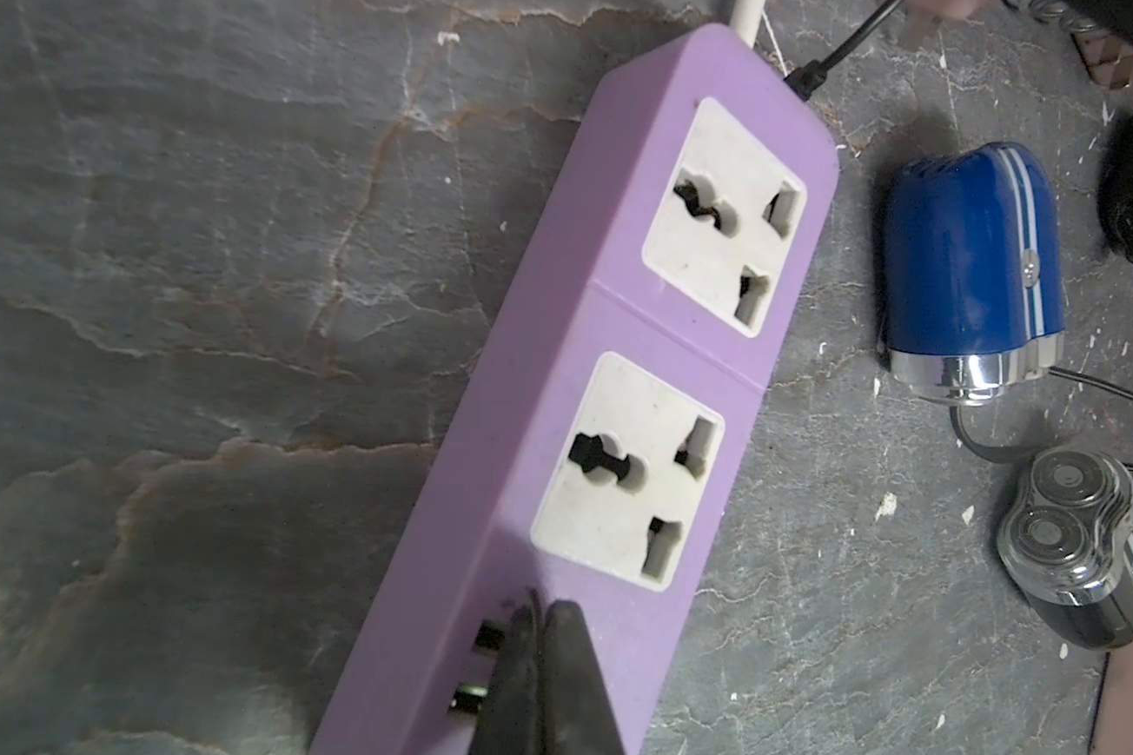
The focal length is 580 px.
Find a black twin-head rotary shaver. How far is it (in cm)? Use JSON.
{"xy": [1071, 547], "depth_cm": 20.5}
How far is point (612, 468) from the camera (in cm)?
10.8
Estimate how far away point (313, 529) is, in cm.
11.0
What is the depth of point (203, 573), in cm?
10.2
